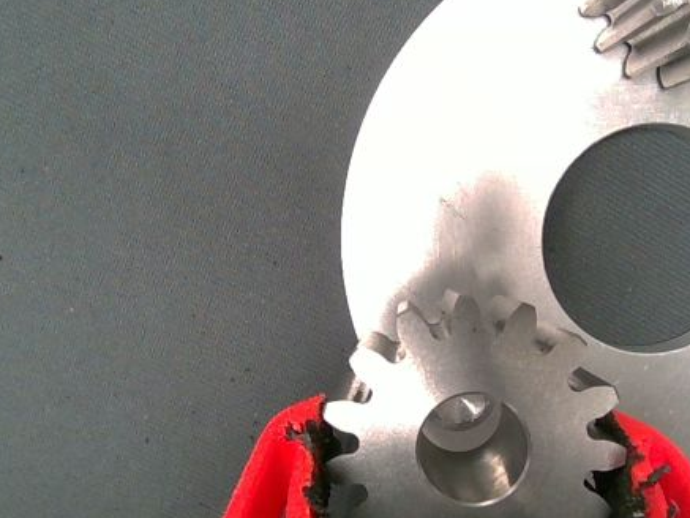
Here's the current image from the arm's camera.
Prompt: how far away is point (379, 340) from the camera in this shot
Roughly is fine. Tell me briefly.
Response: That's 0.09m.

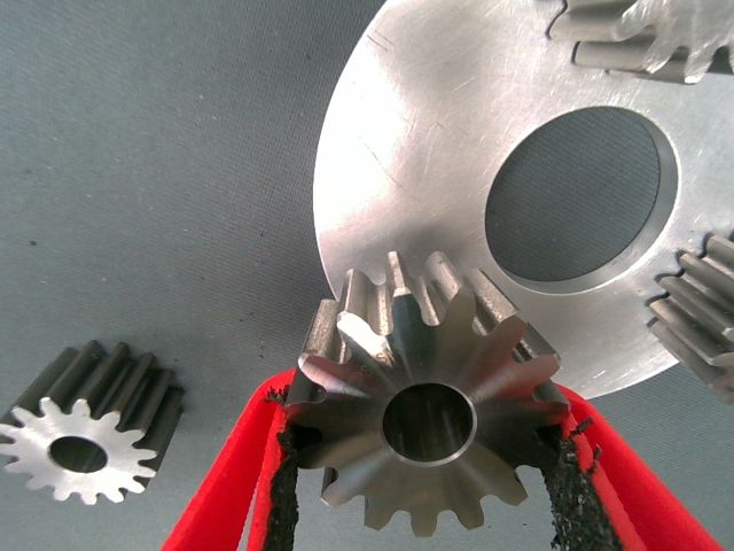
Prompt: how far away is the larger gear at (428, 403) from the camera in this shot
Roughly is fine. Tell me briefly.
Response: That's 0.08m.

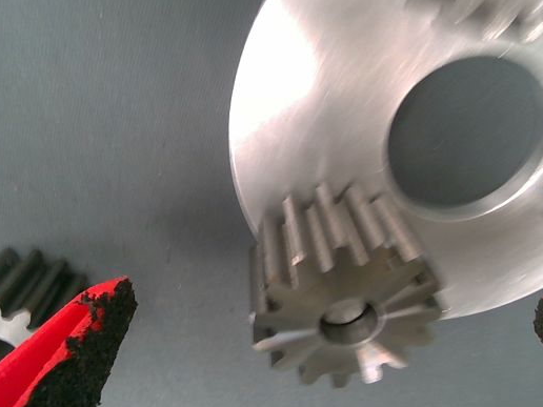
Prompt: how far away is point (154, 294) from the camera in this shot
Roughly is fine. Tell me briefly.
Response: That's 0.15m.

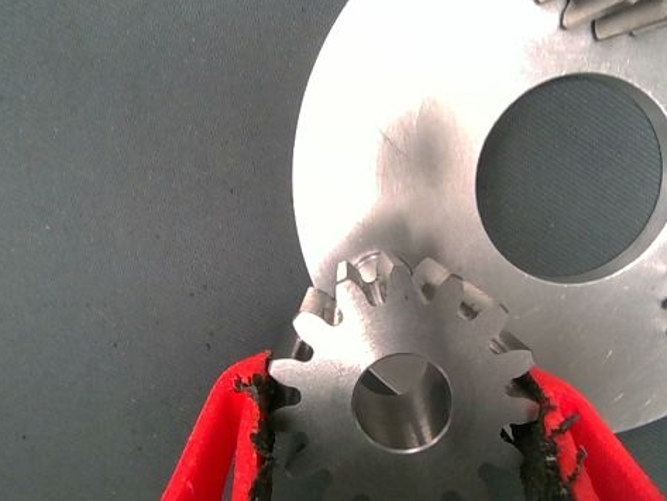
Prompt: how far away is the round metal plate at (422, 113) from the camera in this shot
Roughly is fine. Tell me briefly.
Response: That's 0.13m.

